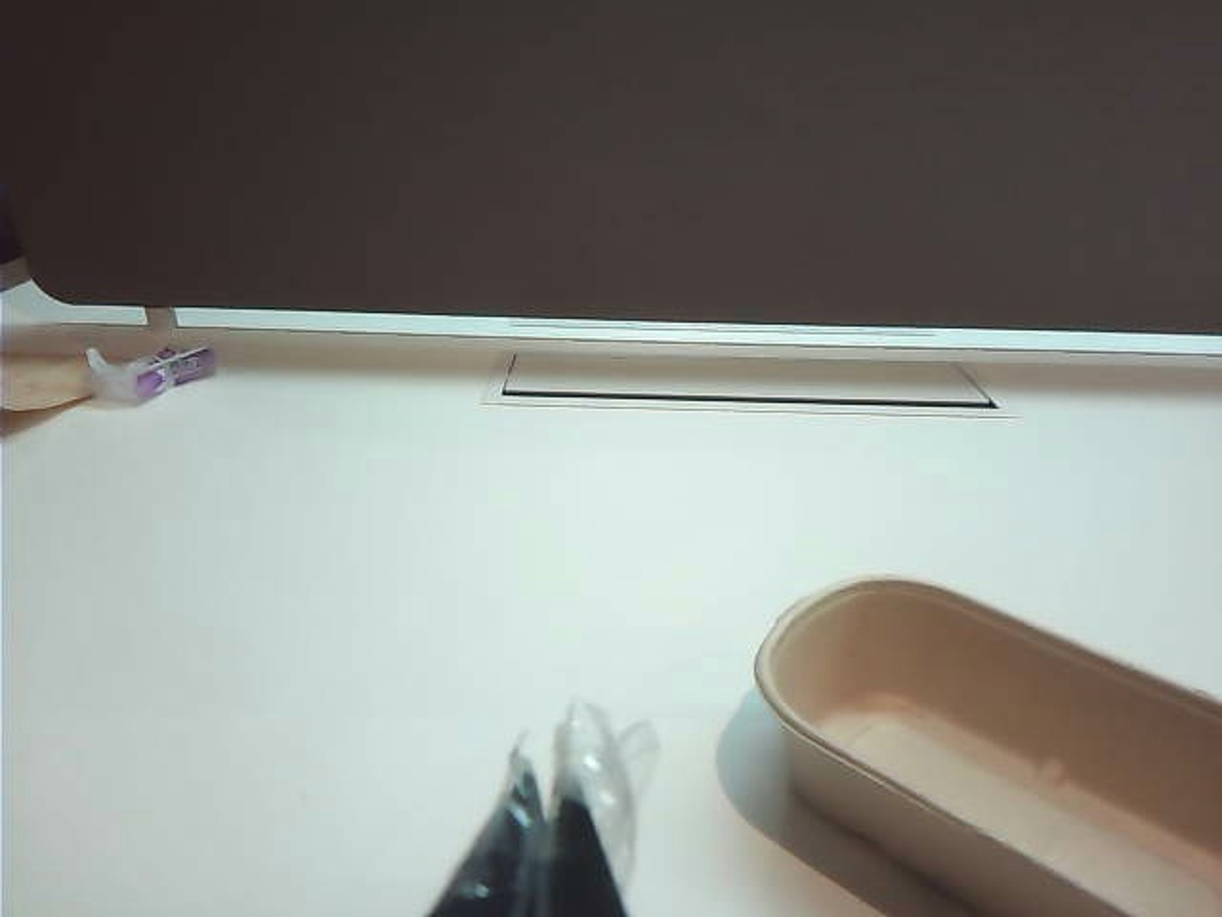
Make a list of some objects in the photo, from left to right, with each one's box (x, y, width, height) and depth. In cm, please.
black monitor: [0, 0, 1222, 334]; 68.4 cm
beige oval container: [756, 581, 466, 336]; 32.7 cm

